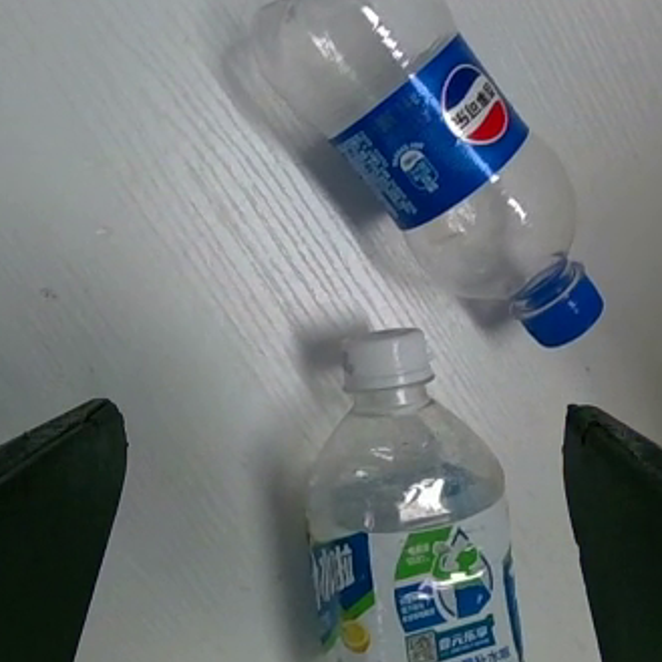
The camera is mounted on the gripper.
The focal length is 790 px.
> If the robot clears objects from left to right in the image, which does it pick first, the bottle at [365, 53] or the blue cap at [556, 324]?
The bottle.
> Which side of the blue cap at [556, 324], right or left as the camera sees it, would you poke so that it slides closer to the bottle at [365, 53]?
Right.
